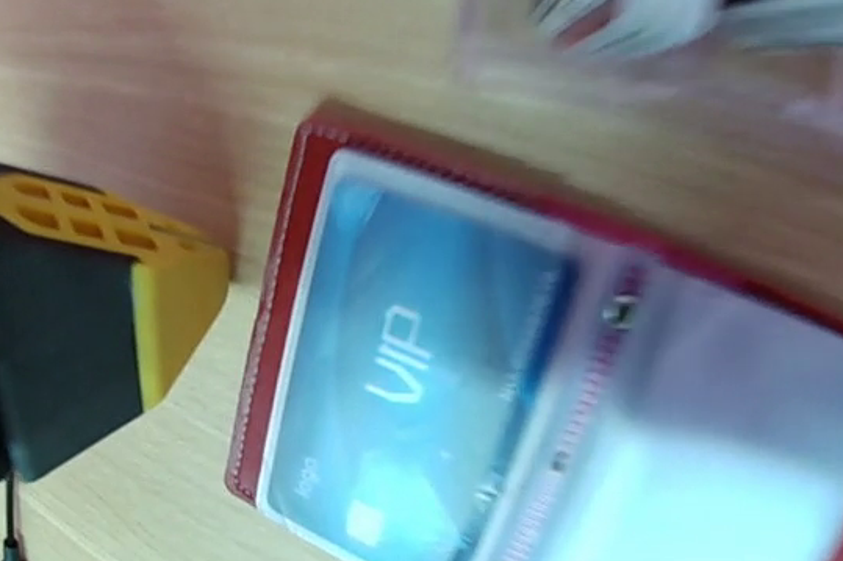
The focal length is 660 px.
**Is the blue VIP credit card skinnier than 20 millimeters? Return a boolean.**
false

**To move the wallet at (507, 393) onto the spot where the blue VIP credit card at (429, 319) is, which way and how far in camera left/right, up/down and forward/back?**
16 millimeters left, then 15 millimeters up, then 2 millimeters forward

